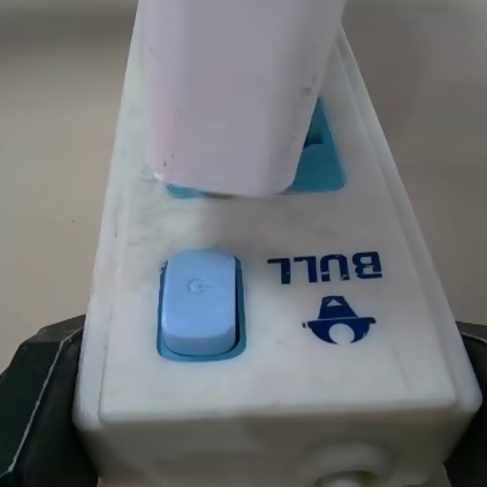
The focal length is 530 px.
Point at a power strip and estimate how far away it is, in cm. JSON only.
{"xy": [273, 336], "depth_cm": 7.6}
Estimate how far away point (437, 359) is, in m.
0.072
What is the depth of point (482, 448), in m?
0.074
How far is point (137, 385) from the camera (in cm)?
7.2
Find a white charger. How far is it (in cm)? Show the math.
Position in the image: (246, 67)
Edges: (144, 78), (324, 78)
Span in the image = 324 - 144 = 180 px
Actual span ≈ 2.6 cm
Depth = focal length × actual span / span in the image = 530 × 2.6 / 180 = 7.7 cm
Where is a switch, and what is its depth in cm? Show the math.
Position in the image: (197, 306)
Edges: (162, 302), (236, 302)
Span in the image = 236 - 162 = 74 px
Actual span ≈ 1.1 cm
Depth = focal length × actual span / span in the image = 530 × 1.1 / 74 = 7.9 cm
